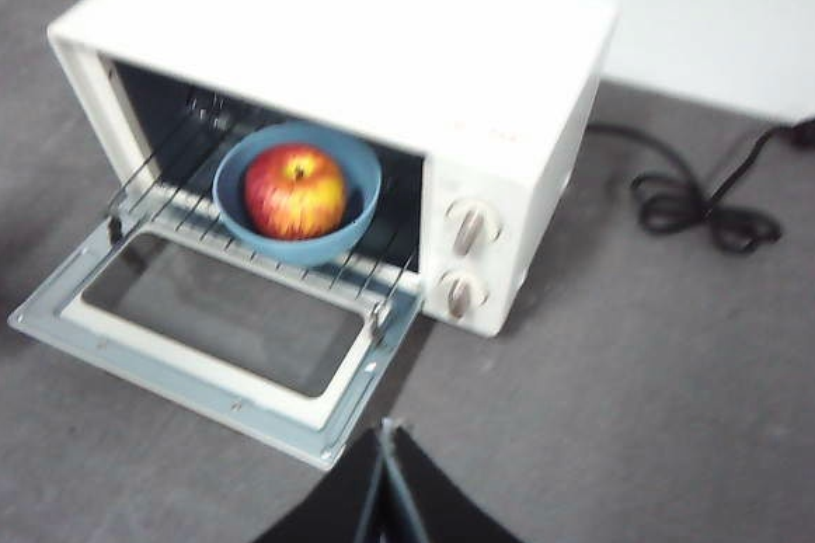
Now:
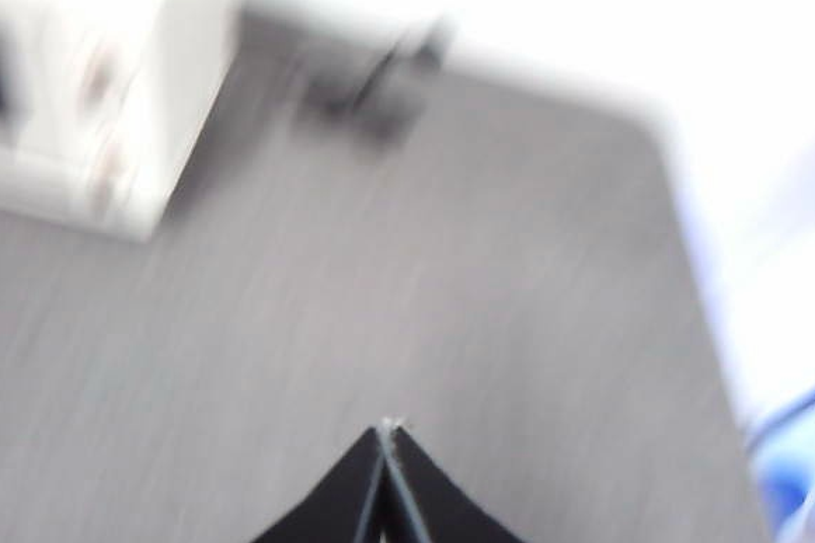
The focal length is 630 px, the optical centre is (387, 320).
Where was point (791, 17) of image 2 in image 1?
out of view
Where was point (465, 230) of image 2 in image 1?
out of view
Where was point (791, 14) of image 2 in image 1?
out of view
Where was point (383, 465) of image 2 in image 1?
on the gripper
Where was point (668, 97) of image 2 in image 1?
out of view
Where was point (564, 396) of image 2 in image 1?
out of view
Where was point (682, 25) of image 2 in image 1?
out of view
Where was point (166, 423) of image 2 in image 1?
out of view
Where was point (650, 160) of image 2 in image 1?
out of view
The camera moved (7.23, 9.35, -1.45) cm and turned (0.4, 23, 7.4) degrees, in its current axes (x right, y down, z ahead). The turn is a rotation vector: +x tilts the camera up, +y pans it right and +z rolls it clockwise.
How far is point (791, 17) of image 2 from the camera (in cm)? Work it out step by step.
Match in image 1: out of view, so can't triangulate
Depth ≈ 74.3 cm
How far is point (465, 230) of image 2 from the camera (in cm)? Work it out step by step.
Match in image 1: out of view, so can't triangulate
Depth ≈ 66.3 cm
